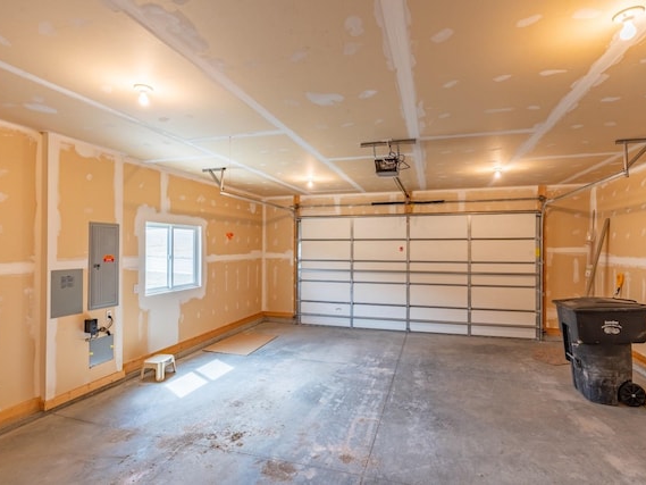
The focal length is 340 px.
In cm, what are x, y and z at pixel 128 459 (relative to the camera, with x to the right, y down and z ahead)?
(-145, 162, 254)

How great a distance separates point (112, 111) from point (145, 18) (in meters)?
1.39

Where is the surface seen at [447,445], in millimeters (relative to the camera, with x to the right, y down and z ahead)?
(1009, 1638, 2692)

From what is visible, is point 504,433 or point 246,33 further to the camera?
point 504,433

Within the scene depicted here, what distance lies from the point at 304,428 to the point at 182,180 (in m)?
3.80

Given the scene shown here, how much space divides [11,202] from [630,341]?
5907 millimetres

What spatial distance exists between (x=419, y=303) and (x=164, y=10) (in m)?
5.97

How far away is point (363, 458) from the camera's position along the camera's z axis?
8.30 ft

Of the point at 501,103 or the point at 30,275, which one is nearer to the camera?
the point at 501,103

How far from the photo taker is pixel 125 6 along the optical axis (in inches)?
57.4

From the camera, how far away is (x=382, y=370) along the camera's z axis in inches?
173

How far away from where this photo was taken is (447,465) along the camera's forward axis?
245cm

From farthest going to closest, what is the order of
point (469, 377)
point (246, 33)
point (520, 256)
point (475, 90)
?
point (520, 256) > point (469, 377) > point (475, 90) > point (246, 33)

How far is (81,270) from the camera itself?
3550 mm

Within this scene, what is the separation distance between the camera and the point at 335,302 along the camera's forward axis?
22.8 feet

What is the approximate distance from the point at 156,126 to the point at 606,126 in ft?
12.8

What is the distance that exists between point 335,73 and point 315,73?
121 millimetres

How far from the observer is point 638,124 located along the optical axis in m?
2.79

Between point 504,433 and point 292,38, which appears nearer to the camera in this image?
point 292,38

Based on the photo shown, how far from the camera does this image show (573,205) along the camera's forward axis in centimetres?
566

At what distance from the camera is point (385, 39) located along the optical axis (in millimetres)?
1656

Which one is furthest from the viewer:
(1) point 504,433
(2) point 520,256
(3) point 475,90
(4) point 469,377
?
(2) point 520,256

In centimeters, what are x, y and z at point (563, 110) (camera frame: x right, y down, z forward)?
(183, -100, 252)
